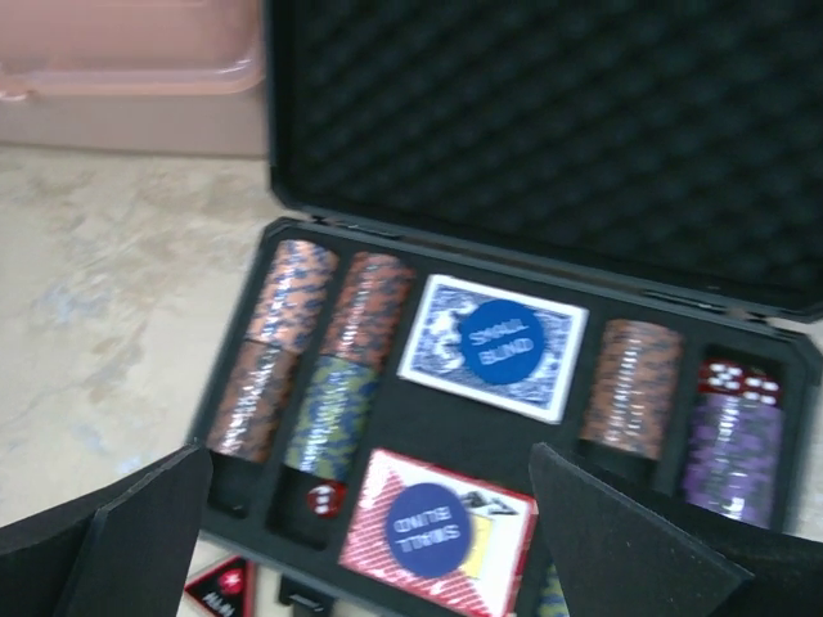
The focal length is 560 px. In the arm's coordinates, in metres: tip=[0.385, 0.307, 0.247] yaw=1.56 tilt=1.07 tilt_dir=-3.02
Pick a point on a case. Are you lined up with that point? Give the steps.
Case: at (235, 386)
Where the gripper would land if it went straight down: (446, 477)
Error right in the picture ≈ -0.124 m
Error up in the picture ≈ 0.055 m
Picture right, in the arm's axes = (cos(yaw), sin(yaw)) = (cos(1.56), sin(1.56)) = (0.011, 1.000)
Picture up, in the arm's axes = (-sin(yaw), cos(yaw)) = (-1.000, 0.011)
Move = error right × picture right + error up × picture up = -0.124 × (0.011, 1.000) + 0.055 × (-1.000, 0.011) = (-0.056, -0.123) m
Target = tip + move = (0.385, 0.307) + (-0.056, -0.123) = (0.329, 0.184) m
Distance to move = √((-0.056)² + (-0.123)²) = 0.135 m
Lined up (within 0.02 m)? 0.135 ≥ 0.02, so no
